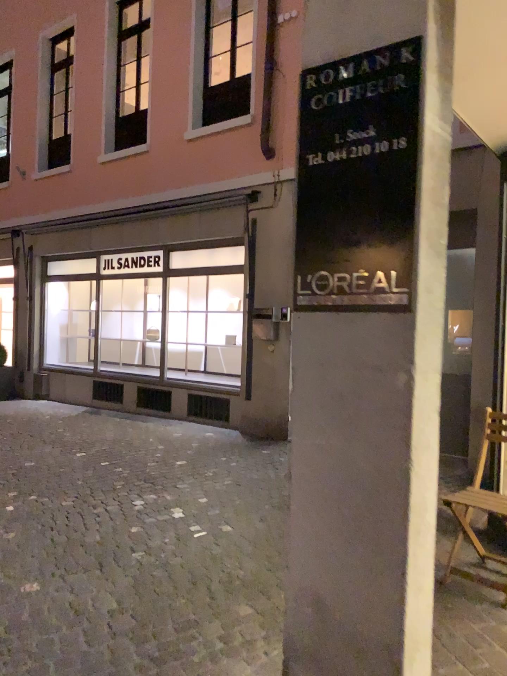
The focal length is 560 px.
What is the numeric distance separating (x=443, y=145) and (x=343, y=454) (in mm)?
806

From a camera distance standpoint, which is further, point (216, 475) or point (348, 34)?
point (216, 475)

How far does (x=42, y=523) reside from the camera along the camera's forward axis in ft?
12.5

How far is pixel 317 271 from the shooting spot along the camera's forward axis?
148 cm

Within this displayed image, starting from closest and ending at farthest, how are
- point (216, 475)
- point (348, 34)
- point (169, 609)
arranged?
point (348, 34) → point (169, 609) → point (216, 475)

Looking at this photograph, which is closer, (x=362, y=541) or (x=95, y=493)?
(x=362, y=541)

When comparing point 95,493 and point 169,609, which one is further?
point 95,493

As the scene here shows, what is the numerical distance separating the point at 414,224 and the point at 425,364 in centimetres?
33

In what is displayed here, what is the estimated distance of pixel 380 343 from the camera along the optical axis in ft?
4.54

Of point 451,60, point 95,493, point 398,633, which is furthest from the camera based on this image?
point 95,493

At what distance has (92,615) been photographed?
8.49ft

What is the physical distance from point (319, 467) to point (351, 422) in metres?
0.16

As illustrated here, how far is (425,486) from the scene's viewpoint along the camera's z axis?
137 cm

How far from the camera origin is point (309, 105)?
1.53m

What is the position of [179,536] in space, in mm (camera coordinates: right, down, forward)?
(-466, 1313, 3570)

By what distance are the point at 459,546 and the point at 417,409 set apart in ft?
7.15

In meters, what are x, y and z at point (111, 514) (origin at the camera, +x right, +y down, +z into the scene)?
(-1.00, 1.31, 3.96)

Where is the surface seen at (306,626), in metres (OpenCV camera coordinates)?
(0.14, 0.79, 1.49)

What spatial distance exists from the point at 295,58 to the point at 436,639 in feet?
7.30

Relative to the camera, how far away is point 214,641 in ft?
7.73

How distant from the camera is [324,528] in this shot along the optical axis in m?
1.47

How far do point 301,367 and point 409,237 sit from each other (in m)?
0.44

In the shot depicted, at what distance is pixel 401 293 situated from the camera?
135 centimetres
